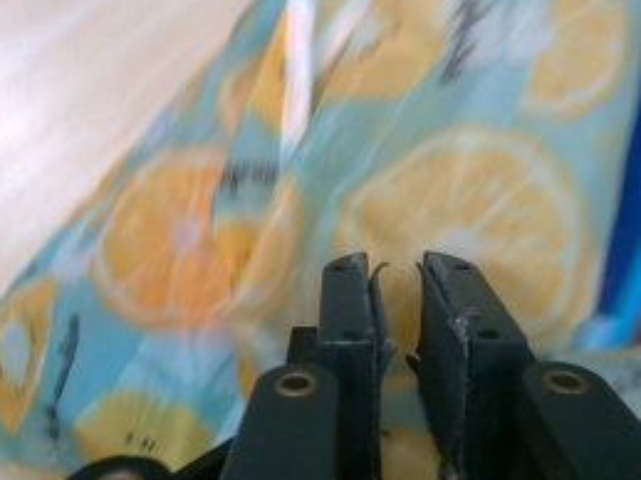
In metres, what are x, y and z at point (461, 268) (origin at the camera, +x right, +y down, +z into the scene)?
(0.026, 0.005, 0.098)

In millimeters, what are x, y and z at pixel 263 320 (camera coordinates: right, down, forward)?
(-13, 19, 125)

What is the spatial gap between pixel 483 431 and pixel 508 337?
0.046 ft

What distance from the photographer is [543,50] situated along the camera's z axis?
5.71 inches

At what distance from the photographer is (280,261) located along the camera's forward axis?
128mm

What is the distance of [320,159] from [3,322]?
10.9cm

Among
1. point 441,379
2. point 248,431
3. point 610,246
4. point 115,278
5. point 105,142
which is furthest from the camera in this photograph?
point 105,142

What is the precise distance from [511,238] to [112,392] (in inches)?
4.13

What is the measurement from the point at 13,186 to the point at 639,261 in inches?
8.95

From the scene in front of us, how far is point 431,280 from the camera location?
0.096 metres

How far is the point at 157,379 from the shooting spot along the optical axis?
135 mm

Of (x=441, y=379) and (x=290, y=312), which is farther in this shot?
(x=290, y=312)

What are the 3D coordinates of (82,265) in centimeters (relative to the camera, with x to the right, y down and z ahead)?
(-6.7, 0.7, 15.6)

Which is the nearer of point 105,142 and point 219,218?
point 219,218

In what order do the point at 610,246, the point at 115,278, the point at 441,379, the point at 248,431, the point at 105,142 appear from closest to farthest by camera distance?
the point at 248,431 < the point at 441,379 < the point at 610,246 < the point at 115,278 < the point at 105,142

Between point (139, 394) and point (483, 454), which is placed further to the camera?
point (139, 394)

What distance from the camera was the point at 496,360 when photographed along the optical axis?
0.242 ft

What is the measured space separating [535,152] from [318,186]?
0.180 feet

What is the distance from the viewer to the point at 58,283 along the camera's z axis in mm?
158

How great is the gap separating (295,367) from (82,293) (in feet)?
0.328

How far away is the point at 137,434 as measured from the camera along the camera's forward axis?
0.131 meters

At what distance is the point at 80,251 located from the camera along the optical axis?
0.158m

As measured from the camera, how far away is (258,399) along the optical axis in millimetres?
67
